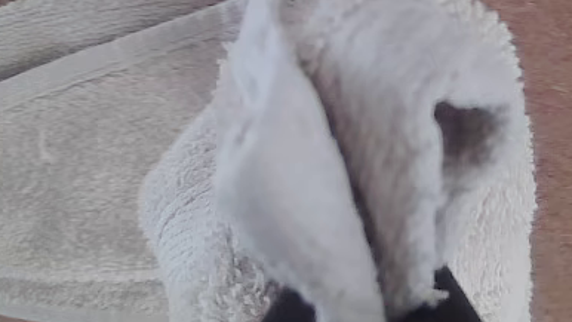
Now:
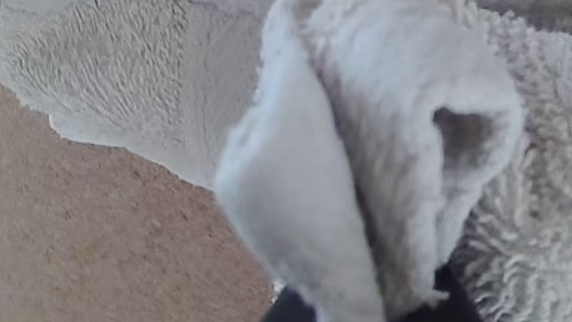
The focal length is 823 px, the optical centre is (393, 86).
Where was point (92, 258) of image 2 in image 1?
out of view
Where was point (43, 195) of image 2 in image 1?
out of view
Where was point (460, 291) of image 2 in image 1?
on the gripper
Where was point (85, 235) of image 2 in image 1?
out of view
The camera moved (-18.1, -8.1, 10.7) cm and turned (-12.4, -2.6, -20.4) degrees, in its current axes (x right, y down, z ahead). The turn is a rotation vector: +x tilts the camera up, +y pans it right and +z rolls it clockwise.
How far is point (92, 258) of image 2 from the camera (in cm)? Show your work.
In image 1: out of view, so can't triangulate
Estimated depth ≈ 22.2 cm
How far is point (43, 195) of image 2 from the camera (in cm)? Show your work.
In image 1: out of view, so can't triangulate
Estimated depth ≈ 22.4 cm
